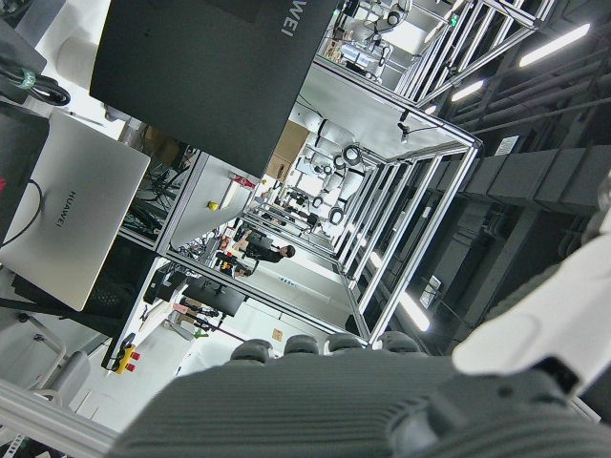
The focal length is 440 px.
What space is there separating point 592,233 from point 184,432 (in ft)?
0.35

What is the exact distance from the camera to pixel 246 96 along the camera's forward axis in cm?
67.6

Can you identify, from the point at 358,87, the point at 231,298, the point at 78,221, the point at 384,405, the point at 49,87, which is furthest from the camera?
the point at 231,298

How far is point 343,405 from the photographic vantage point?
0.09 metres

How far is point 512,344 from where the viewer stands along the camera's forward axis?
91 mm

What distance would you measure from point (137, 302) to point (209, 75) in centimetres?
179.6

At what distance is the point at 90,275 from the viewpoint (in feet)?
2.64

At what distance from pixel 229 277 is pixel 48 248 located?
1413 millimetres

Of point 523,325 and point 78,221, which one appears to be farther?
point 78,221

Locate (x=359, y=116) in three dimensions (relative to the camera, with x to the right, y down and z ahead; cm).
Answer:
(33.1, -72.7, 280.1)

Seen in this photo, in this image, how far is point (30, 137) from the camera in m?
0.72

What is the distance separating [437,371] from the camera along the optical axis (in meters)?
0.10

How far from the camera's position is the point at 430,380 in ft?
0.33

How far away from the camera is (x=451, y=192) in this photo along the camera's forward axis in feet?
7.17

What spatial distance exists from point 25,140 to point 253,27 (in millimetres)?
409

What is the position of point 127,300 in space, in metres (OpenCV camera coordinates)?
(-0.930, 0.354, 2.291)

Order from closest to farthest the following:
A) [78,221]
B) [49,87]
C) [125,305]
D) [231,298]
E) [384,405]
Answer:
1. [384,405]
2. [49,87]
3. [78,221]
4. [125,305]
5. [231,298]

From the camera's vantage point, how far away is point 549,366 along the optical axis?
86mm

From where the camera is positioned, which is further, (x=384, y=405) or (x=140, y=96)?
(x=140, y=96)

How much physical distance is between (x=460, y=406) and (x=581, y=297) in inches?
1.41

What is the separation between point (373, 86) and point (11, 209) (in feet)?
5.65

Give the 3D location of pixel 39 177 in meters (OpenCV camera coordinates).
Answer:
(-0.501, -0.101, 0.827)

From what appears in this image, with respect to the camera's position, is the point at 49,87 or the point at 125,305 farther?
the point at 125,305
